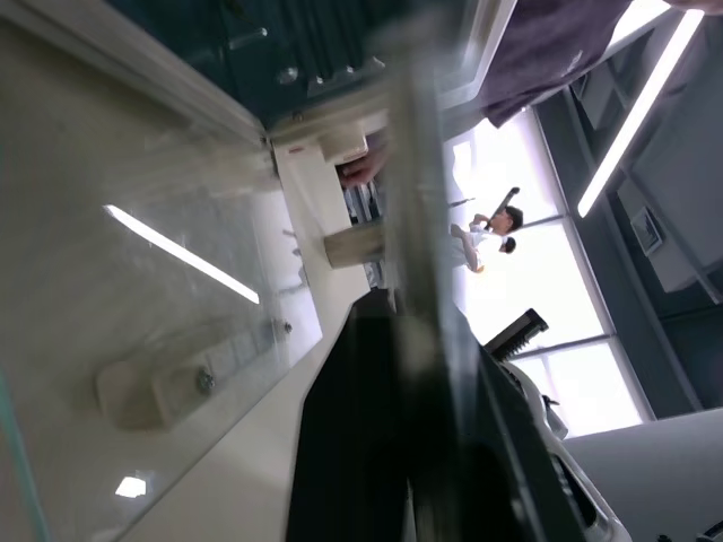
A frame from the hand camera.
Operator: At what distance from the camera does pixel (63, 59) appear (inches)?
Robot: 7 inches.
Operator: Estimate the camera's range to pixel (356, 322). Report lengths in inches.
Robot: 3 inches.
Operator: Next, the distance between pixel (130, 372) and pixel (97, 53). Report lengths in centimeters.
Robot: 13 centimeters.
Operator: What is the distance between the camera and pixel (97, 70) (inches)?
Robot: 7 inches.
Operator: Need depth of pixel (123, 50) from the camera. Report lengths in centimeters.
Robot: 20 centimeters.
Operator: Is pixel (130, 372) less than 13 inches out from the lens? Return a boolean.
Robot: True
